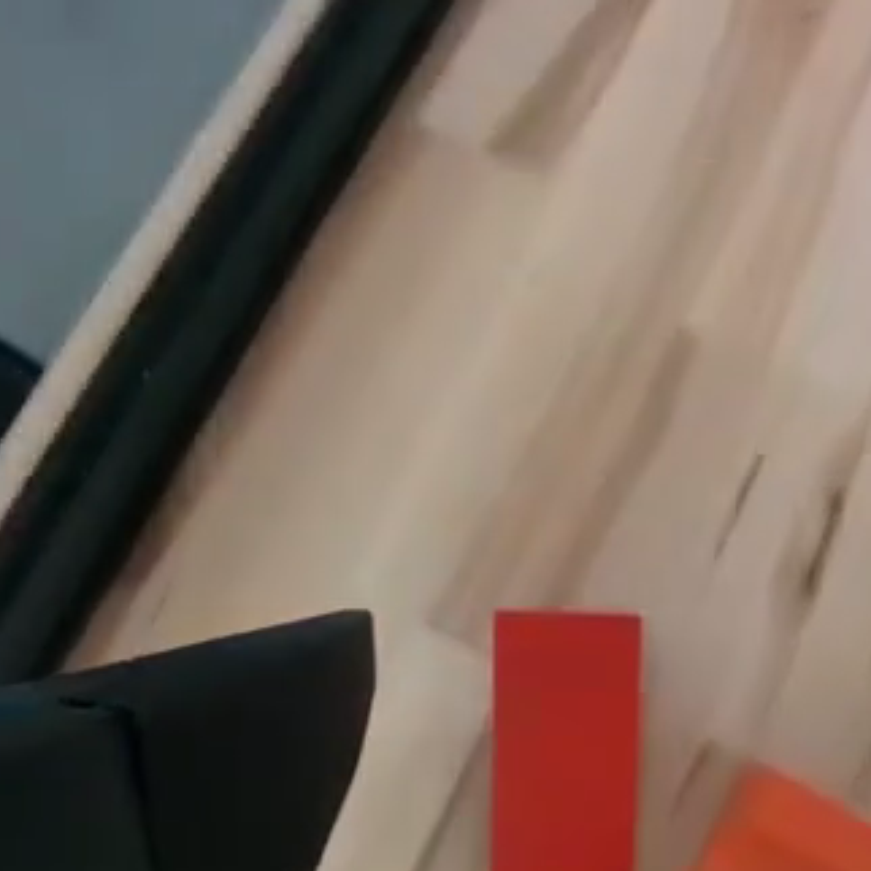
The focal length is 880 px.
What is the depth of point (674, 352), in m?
0.208
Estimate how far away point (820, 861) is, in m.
0.156
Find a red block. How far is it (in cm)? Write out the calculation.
Pixel: (569, 653)
Edge pixels: (492, 759), (635, 762)
Span in pixels = sqrt((635 - 492)**2 + (762 - 759)**2) = 143 px
Actual span ~ 2.8 cm
Depth = focal length * actual span / span in pixels = 880 * 2.8 / 143 = 17.2 cm
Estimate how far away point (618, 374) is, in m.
0.208
